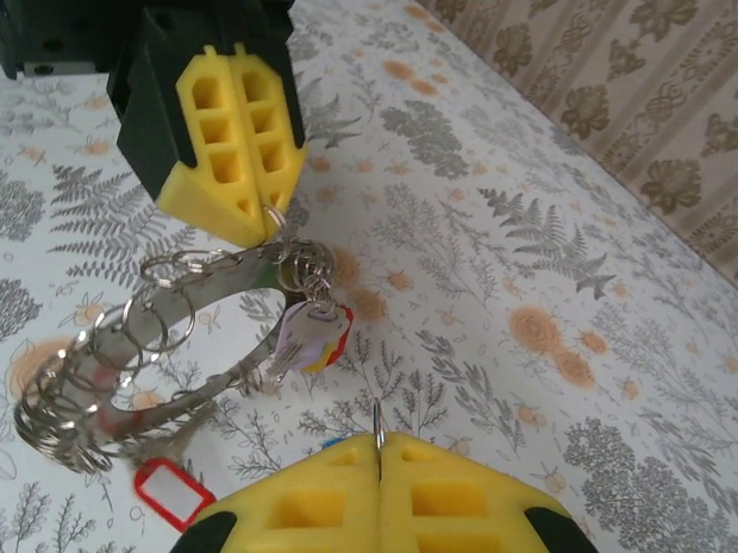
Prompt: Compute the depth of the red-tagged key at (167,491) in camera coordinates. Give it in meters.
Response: 0.246 meters

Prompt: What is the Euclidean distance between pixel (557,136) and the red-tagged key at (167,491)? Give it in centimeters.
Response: 56.4 centimeters

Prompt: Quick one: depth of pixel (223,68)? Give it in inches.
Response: 6.0 inches

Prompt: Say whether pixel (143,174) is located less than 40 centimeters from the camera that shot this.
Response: yes

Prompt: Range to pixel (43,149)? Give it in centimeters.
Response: 35.8 centimeters

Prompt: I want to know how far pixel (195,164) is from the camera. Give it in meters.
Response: 0.148 meters

